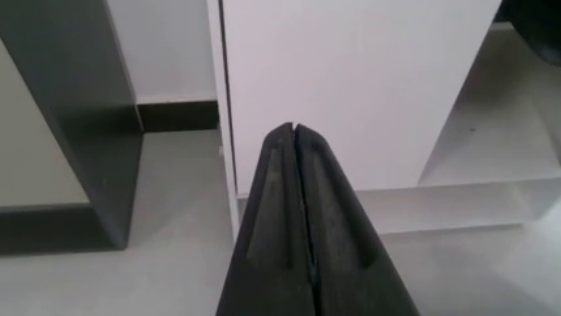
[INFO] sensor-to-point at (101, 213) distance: 22 inches
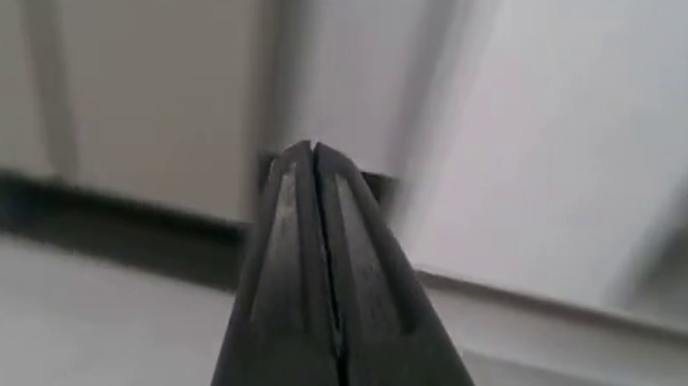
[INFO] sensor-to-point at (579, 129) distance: 22 inches
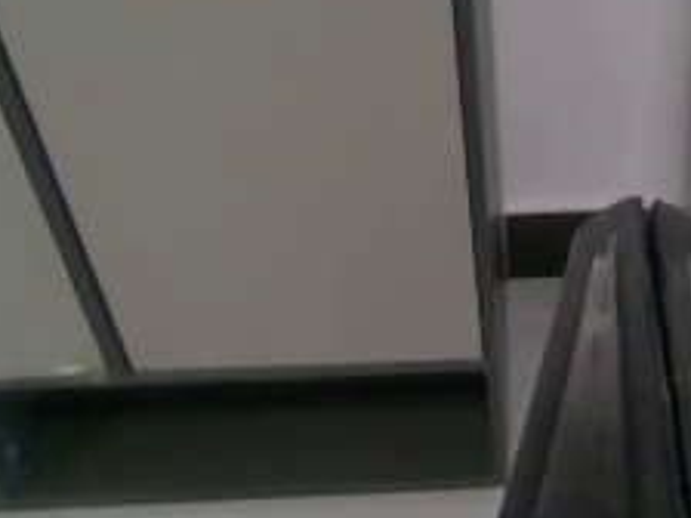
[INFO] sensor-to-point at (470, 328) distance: 26 inches
